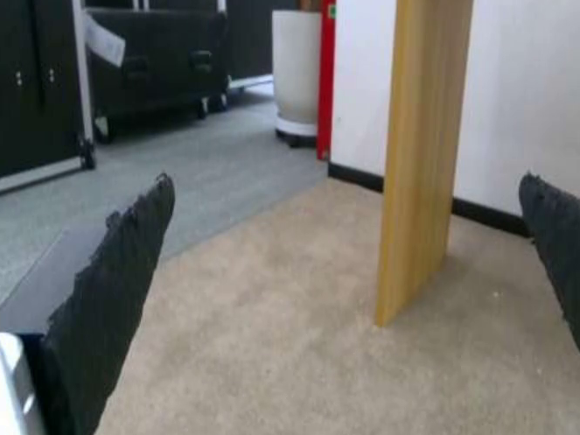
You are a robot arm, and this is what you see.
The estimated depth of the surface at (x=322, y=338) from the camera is 90.2cm.
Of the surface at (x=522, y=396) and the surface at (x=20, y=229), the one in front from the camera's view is the surface at (x=522, y=396).
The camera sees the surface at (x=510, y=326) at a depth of 92.4cm.
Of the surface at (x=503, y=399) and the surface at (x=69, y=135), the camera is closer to the surface at (x=503, y=399).
